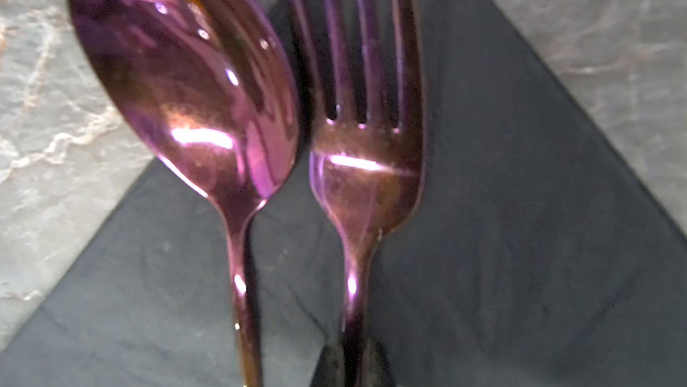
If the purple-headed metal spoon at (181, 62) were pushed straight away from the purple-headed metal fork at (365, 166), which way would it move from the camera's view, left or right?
Left
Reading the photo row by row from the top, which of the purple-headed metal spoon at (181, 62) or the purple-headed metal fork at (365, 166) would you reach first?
The purple-headed metal spoon
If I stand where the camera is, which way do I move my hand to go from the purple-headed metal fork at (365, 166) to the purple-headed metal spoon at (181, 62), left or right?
Left
